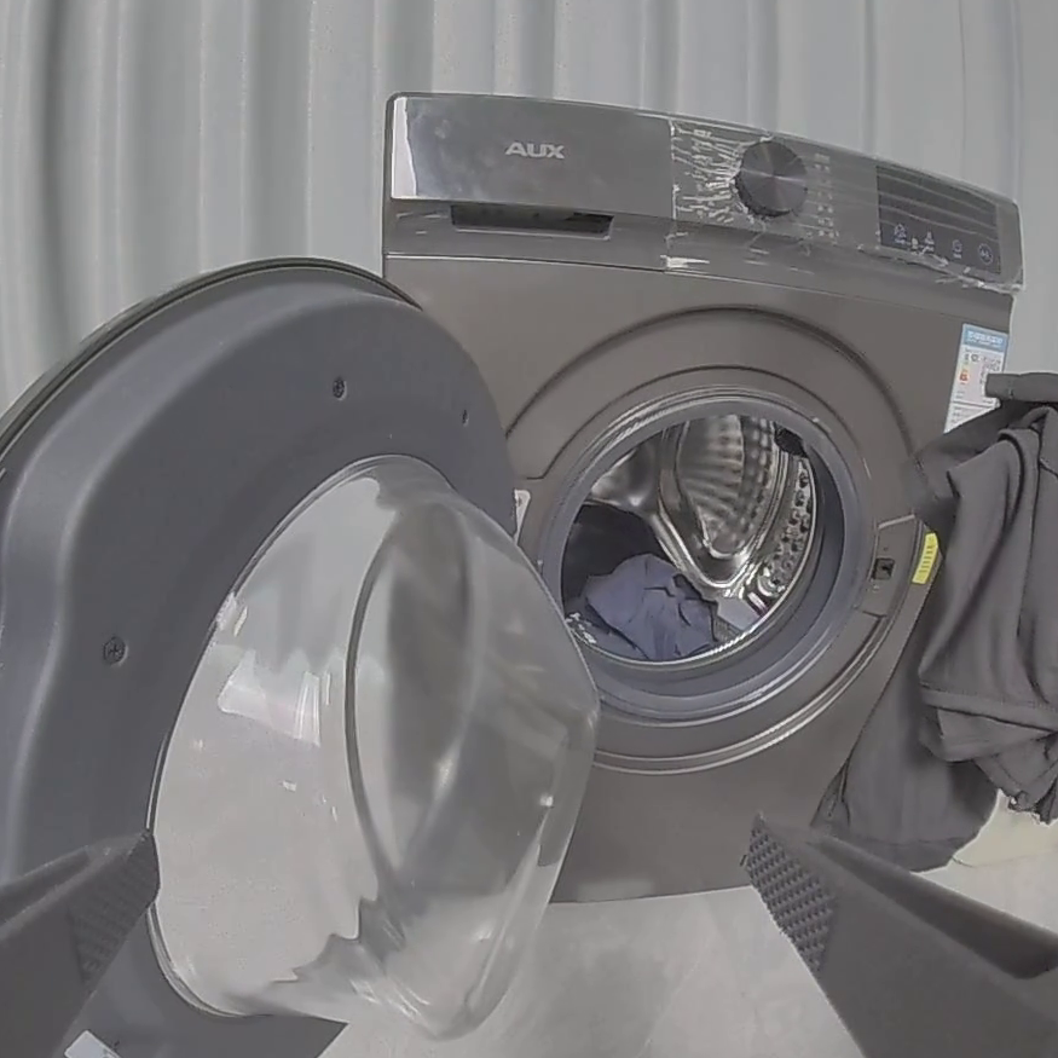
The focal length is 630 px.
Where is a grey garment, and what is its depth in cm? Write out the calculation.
Position in the image: (646, 600)
Edge pixels: (605, 630), (696, 592)
Size in the image = √((696 - 605)² + (630 - 592)²) = 99 px
Real size ≈ 12.1 cm
Depth = focal length · real size / size in the image = 630 · 12.1 / 99 = 77.0 cm
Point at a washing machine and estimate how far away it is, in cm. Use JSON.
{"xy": [718, 329], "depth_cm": 47.5}
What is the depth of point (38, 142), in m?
0.806
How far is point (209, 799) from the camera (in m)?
0.197
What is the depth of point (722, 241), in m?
0.439
